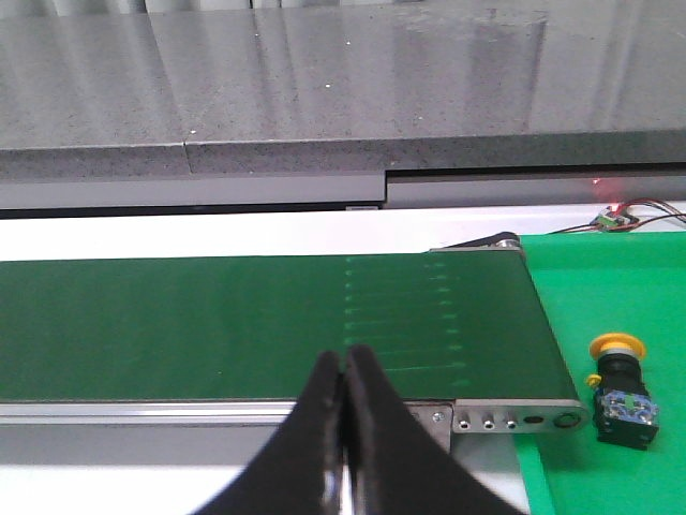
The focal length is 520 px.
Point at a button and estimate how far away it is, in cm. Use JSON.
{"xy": [622, 388], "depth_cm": 36.7}
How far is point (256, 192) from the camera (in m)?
0.633
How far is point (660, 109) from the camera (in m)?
0.584
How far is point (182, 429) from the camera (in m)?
0.407
